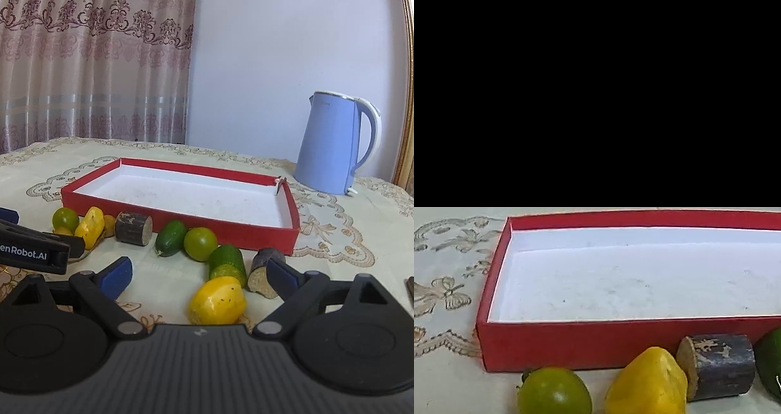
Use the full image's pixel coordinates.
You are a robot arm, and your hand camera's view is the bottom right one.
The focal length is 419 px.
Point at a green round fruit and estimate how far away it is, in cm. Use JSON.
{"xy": [555, 403], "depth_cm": 18.7}
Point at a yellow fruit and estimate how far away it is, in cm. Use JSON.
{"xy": [649, 395], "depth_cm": 18.0}
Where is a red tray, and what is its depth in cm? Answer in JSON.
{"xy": [695, 279], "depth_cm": 33.5}
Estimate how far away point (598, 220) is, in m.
0.382
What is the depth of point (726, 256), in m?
0.372
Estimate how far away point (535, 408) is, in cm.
18.7
